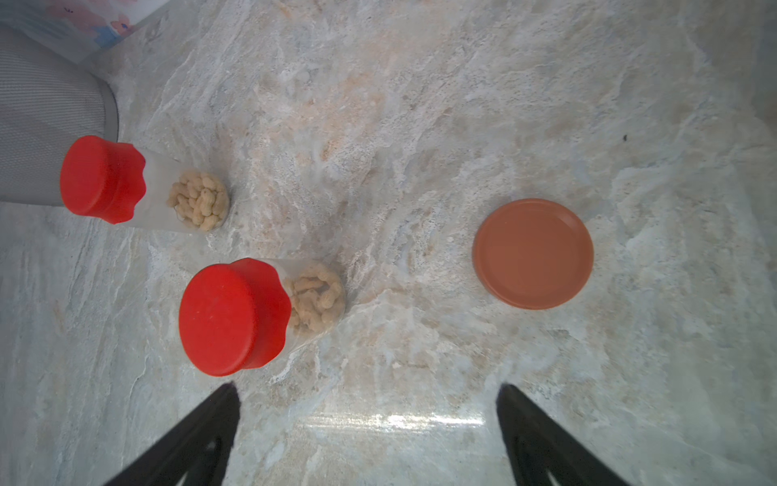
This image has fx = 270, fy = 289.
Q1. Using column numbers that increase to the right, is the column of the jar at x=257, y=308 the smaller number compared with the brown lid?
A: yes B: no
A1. A

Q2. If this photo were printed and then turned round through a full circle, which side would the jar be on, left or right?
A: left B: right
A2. A

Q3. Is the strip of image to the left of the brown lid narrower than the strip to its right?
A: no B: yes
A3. A

